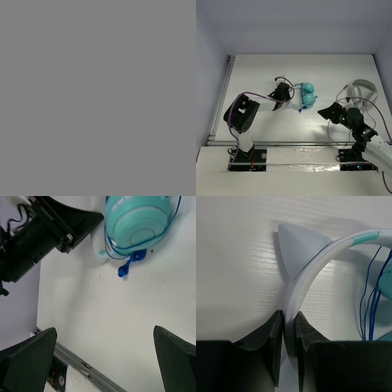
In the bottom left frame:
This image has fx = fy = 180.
For the fingers to line up with the metal rail at [101, 379], the hand should shift 0.014 m to the left.
The arm's lateral step to align the jaws with the teal earcup at [135, 219] is 0.035 m to the right.
Along the tool axis, the teal earcup at [135, 219] sits beyond the tool tip by 0.138 m.
